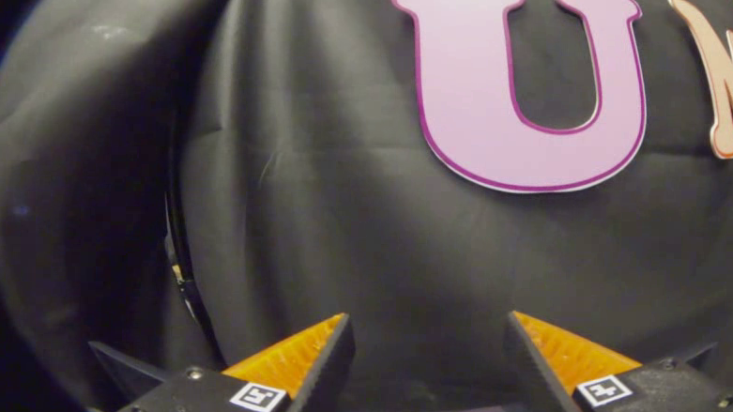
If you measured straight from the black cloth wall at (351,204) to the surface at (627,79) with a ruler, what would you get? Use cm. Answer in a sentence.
It comes to 35.9 cm.
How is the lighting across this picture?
It is uneven, with soft sheen on some of the dark folds and deep shadow toward the left edge.
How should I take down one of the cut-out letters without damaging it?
Hold it gently by its edges and ease it off slowly so it doesn't bend or tear.
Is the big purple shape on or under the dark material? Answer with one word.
On
